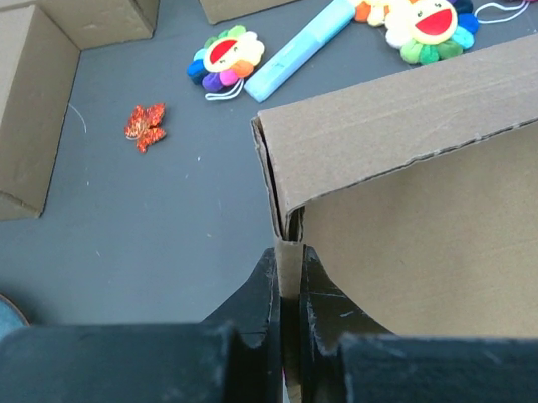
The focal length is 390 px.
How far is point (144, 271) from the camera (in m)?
0.303
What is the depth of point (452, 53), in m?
0.307
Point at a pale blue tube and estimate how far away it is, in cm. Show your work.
Pixel: (339, 12)
Opposite edges: (249, 95), (349, 4)
Size in pixels = sqrt((349 - 249)**2 + (95 - 4)**2) = 135 px
Real size ~ 11.8 cm
Distance from the camera = focal length * real size / size in pixels = 390 * 11.8 / 135 = 34.1 cm
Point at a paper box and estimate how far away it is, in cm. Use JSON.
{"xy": [504, 228], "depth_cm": 18.1}
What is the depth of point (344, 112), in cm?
10.6
